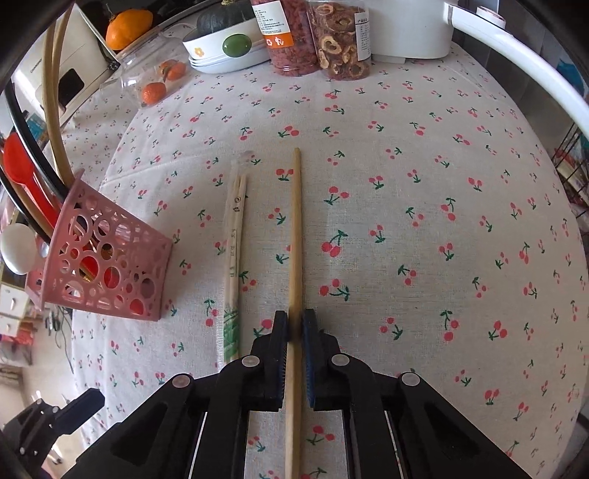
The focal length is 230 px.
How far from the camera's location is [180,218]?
0.541 ft

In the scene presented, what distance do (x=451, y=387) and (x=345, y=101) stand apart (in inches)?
9.29

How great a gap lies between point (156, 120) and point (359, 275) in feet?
1.041

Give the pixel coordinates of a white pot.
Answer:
(405, 29)

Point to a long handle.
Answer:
(522,62)

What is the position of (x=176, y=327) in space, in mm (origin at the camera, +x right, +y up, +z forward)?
(-86, -48, 141)

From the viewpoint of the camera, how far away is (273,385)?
6.8 centimetres

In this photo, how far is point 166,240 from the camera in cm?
15.6

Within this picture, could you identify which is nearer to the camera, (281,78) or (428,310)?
(428,310)

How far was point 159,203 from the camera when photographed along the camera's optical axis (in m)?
0.175

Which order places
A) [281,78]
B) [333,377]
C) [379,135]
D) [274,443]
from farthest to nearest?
[281,78], [379,135], [274,443], [333,377]

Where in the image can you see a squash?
[222,18]

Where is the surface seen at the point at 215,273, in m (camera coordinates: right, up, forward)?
(-0.055, -0.009, 0.146)

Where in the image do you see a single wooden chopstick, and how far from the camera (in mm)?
(295, 228), 142 mm

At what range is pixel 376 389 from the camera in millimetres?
61

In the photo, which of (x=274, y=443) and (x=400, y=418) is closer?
(x=400, y=418)

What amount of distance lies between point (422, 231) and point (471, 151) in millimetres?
99

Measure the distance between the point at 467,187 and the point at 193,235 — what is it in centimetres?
21.0

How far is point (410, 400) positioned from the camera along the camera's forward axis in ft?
0.181

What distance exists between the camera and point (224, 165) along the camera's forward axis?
17.0 cm

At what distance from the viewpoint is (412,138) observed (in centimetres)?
14.5
